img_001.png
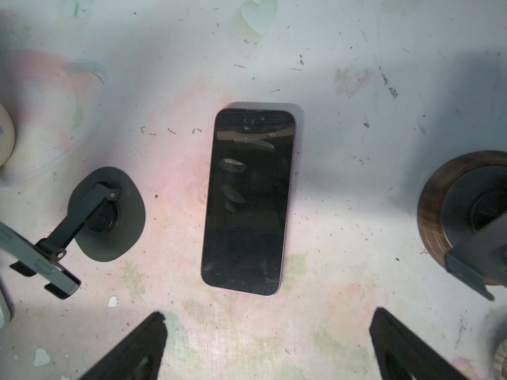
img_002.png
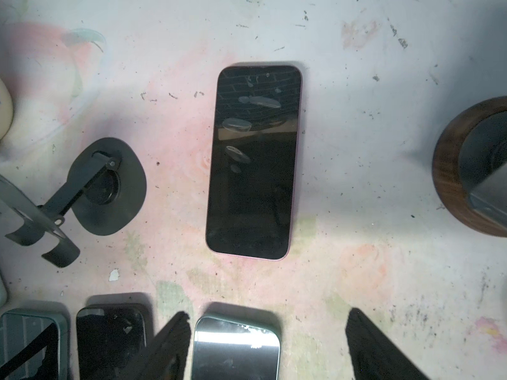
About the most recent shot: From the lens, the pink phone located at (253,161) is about 17.5 cm away.
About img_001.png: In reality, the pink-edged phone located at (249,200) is 7.0 cm wide.
